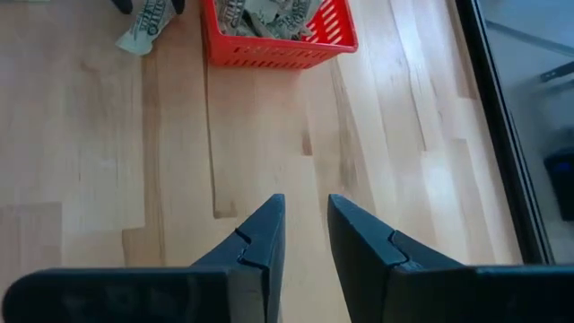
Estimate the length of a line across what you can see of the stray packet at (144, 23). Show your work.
Physical size: about 1.8 cm
Edge pixels: (136, 18), (158, 33)
Apparent size = sqrt((158 - 136)^2 + (33 - 18)^2) = 27 px
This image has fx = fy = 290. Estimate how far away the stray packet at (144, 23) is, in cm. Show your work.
Depth = focal length * physical size / apparent size = 290 * 1.8 / 27 = 19.3 cm
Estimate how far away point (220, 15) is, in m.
0.216
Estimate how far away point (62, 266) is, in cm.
16.0
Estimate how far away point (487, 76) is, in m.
0.378
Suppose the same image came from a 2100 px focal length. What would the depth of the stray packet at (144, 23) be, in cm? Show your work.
Depth = focal length * physical size / apparent size = 2100 * 1.8 / 27 = 140.0 cm
